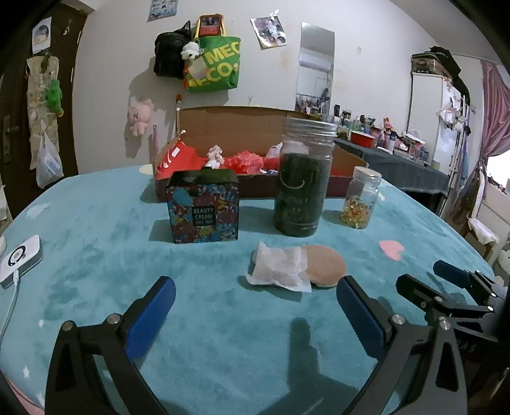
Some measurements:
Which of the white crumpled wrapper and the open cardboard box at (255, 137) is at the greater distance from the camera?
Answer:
open cardboard box
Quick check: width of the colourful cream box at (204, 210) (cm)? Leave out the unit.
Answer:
6.7
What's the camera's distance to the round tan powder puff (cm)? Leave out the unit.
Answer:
16.4
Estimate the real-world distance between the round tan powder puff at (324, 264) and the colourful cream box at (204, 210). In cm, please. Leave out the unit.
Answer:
12.0
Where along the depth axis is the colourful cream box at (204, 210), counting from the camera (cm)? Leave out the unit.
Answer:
17.7
